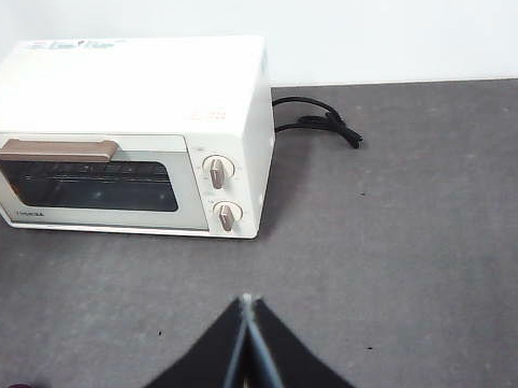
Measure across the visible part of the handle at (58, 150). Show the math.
Actual size ≈ 13.5 cm
Endpoints: (0, 149), (115, 152)
Apparent size = √((115 − 0)² + (152 − 149)²) = 115 px
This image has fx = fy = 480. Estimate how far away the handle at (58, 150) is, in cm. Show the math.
Distance = focal length × actual size / apparent size = 480 × 13.5 / 115 = 56.3 cm
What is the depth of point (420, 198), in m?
0.694
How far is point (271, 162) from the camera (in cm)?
77.6
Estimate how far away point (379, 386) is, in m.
0.520
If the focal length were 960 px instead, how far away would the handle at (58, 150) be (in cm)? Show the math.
Distance = focal length × actual size / apparent size = 960 × 13.5 / 115 = 112.7 cm
